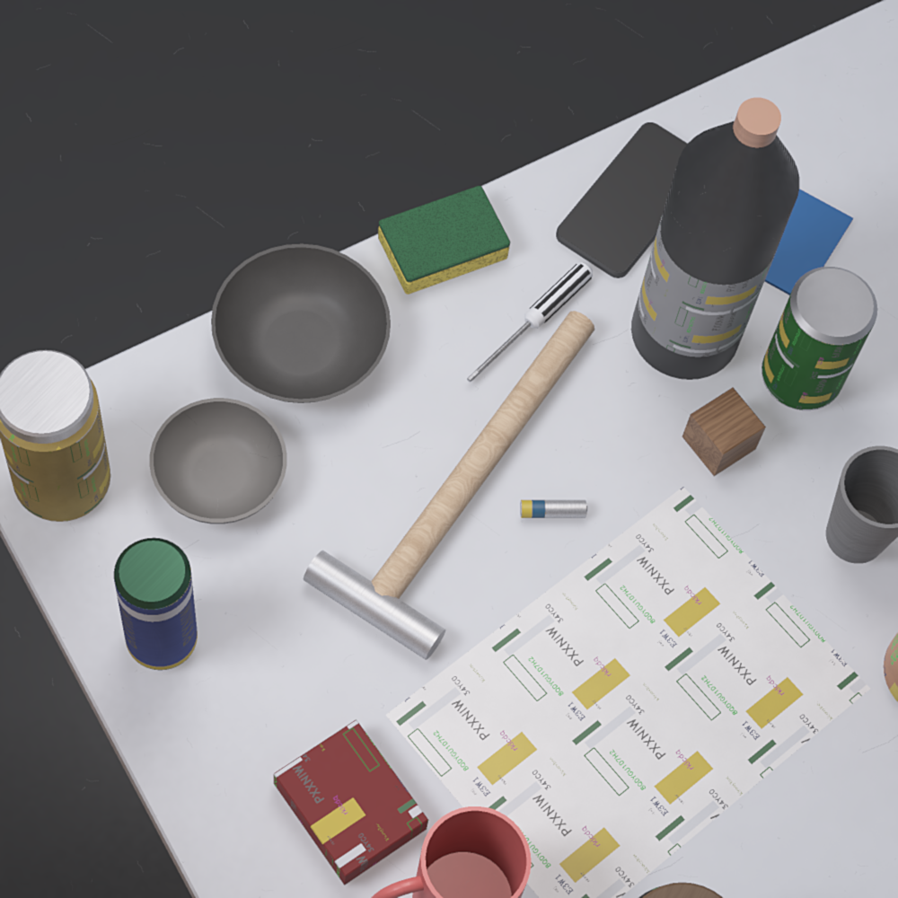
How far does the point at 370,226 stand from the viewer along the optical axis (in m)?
2.572

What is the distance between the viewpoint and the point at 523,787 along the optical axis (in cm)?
164.4

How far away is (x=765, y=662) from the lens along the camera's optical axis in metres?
1.697

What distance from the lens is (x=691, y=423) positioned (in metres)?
1.742

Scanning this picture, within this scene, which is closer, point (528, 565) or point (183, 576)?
point (183, 576)

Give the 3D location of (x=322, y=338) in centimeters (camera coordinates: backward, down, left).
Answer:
(-178.3, -8.7, 9.9)

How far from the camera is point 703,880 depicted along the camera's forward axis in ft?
5.330

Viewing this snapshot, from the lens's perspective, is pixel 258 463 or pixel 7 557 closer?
pixel 258 463

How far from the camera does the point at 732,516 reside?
174.6 cm

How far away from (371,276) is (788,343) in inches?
12.89

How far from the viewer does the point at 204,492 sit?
1721 millimetres

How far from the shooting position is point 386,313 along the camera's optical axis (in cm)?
175.7

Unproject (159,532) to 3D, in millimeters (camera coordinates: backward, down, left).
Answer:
(-1709, 63, 219)

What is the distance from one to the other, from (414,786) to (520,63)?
49.53 inches

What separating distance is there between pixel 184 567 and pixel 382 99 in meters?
1.199

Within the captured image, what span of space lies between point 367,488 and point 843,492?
36.0 centimetres

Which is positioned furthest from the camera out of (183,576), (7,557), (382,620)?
(7,557)
